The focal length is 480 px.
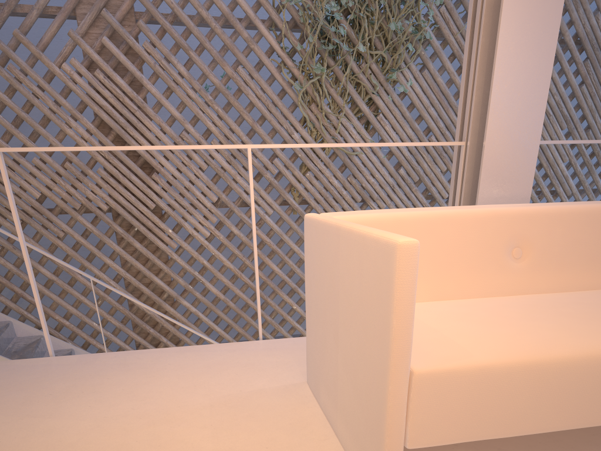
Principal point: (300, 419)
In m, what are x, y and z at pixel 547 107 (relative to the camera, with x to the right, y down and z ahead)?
(1.43, -1.81, 2.79)

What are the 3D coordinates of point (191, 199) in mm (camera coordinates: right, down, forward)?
(-554, -1111, 2443)

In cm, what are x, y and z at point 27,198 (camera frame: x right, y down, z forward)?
(-126, -102, 224)

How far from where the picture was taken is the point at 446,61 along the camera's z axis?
2530 millimetres

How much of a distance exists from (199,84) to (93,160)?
0.62 meters

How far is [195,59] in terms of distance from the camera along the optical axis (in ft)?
7.25

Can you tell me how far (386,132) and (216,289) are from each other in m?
1.25

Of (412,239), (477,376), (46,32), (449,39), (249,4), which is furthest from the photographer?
(249,4)

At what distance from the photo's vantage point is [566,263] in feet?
3.02

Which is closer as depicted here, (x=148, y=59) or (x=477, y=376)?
(x=477, y=376)

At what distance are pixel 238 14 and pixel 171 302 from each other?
226cm

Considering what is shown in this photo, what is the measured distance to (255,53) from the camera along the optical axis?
7.46ft

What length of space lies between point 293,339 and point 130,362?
0.45 meters

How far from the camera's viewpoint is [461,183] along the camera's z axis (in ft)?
4.28

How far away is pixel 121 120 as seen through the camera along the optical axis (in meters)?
2.22

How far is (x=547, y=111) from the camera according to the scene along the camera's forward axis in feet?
9.21

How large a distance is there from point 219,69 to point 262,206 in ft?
5.53

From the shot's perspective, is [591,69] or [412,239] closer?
[412,239]

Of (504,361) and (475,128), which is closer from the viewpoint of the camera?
(504,361)

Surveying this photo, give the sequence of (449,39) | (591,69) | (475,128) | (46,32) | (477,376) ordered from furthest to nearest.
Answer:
(591,69), (449,39), (46,32), (475,128), (477,376)

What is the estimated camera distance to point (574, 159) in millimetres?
2983

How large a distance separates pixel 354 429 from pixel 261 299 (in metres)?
3.67

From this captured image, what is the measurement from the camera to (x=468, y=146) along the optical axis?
1.25m
